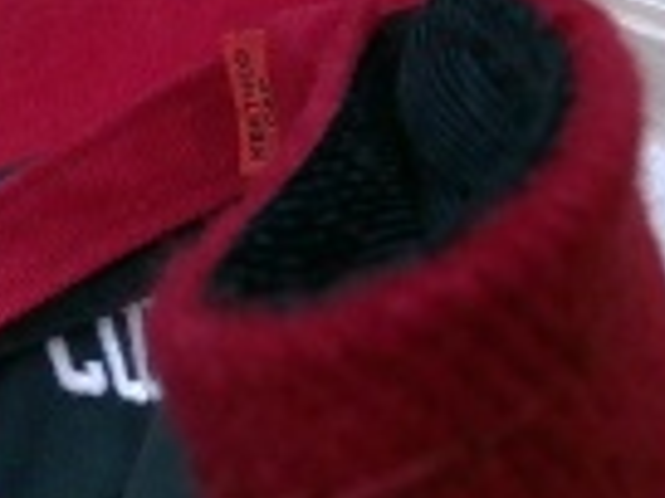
Between the surface at x=452, y=310 and the surface at x=354, y=388, what's the distance? No need to be exact.
Looks like 5 mm.
Judging from the image, how far is the surface at x=628, y=26 from the surface at x=559, y=256? No need to be exact.
Somewhere around 218 mm.
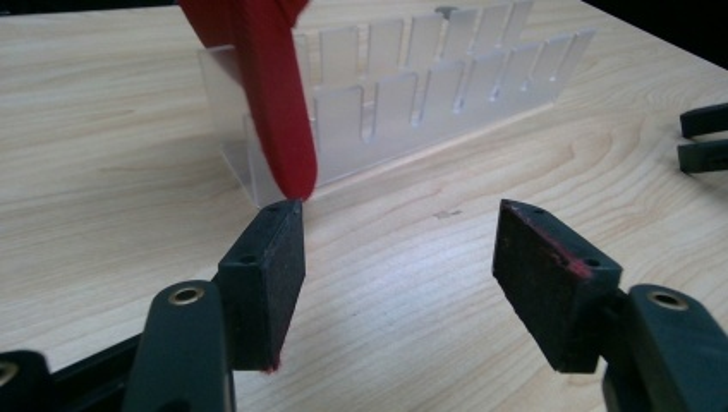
Between the surface at x=261, y=378 and the surface at x=248, y=302, what's the distance? No need to be exact.
Looks like 129 mm.
Judging from the image, how far is the surface at x=172, y=393 from the surface at x=576, y=381? No need to be exact.
Somewhere around 210 mm.
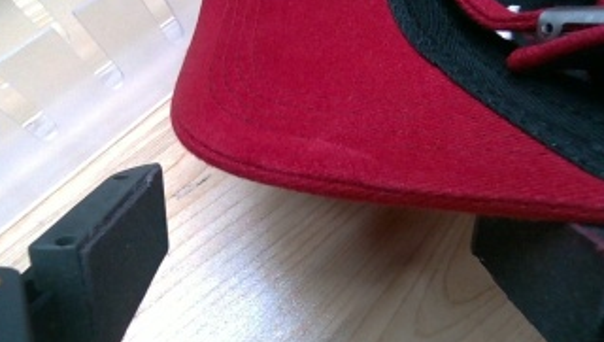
Between the surface at x=102, y=267 and the surface at x=586, y=254, what's the distance? No need to be exact.
Looks like 86 mm.
Judging from the image, how far is the surface at x=61, y=233 from the surface at x=553, y=233? No need to be exact.
Somewhere around 92 mm.
